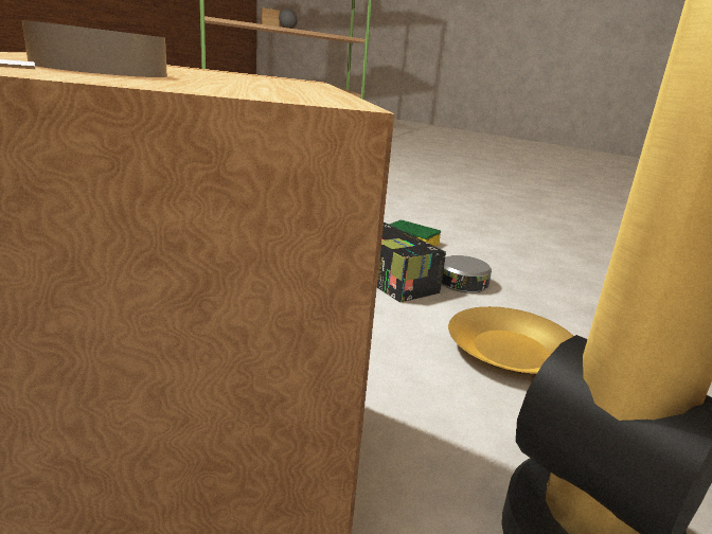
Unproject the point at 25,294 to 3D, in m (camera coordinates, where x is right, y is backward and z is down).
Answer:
(-0.127, -0.210, 0.010)

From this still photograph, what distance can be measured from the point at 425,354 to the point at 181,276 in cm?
43.3

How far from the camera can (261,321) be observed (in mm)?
231

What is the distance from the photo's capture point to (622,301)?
28.3 cm

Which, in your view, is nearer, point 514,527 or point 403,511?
point 514,527

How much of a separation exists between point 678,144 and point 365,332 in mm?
186

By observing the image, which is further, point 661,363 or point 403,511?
point 403,511

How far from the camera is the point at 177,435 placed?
0.807 feet

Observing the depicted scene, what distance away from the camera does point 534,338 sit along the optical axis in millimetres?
654

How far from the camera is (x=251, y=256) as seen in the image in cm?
21.9

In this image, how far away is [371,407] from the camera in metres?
0.507

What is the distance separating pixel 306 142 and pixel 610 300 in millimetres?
206

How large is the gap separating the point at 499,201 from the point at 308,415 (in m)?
1.258

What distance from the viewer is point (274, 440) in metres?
0.257

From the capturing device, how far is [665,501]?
0.876ft

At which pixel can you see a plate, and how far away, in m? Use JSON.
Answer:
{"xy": [506, 337], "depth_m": 0.653}

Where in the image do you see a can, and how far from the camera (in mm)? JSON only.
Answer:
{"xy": [466, 273], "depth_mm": 776}

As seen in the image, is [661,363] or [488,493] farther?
[488,493]

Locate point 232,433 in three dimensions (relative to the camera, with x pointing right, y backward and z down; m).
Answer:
(-0.059, -0.251, 0.080)
